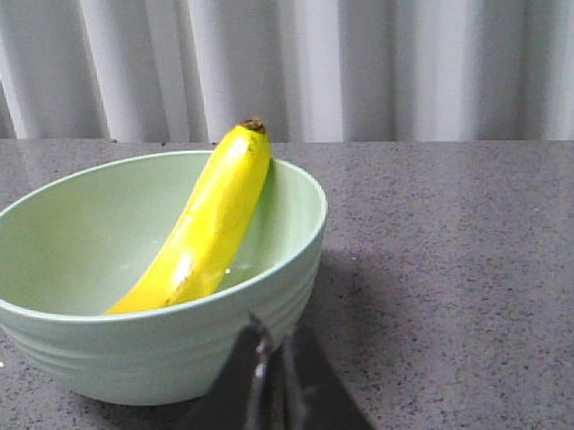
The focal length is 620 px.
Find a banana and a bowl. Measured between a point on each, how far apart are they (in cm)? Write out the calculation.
Banana: pixel (188, 268), depth ≈ 38.2 cm
Bowl: pixel (69, 246), depth ≈ 41.2 cm
Gap in the image plane ≈ 8.3 cm
Depth gap = 41.2 - 38.2 = 3.0 cm
Straight-line distance = sqrt(gap in the image plane^2 + depth gap^2) = sqrt(8.3^2 + 3.0^2) = 8.8 cm
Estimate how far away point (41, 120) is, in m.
0.815
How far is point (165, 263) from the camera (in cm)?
38.5
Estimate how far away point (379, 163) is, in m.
0.639
